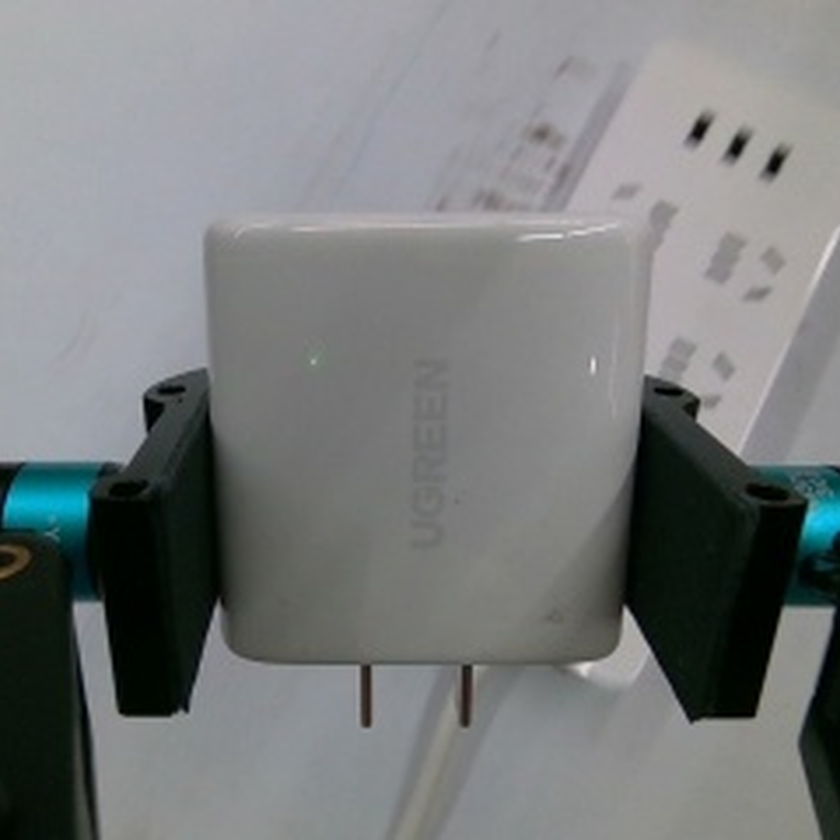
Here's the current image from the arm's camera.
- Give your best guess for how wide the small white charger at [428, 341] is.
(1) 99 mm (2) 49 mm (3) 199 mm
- 2
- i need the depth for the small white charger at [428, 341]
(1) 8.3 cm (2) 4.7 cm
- 1
